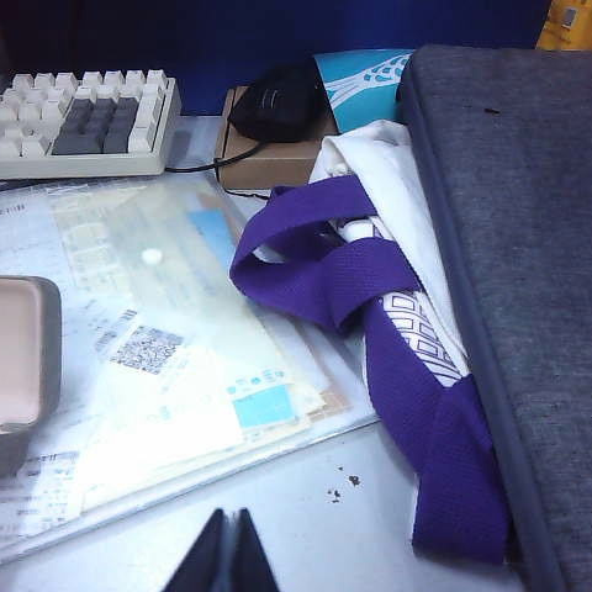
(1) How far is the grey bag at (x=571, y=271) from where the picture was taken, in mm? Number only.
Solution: 250
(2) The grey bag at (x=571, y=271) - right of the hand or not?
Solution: yes
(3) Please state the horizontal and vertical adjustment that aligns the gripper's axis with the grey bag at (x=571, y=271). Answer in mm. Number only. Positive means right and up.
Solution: (134, -40)
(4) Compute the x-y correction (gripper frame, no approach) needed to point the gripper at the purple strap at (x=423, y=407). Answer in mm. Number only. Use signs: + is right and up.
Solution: (66, -82)
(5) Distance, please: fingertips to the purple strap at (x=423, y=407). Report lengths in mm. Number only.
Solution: 156
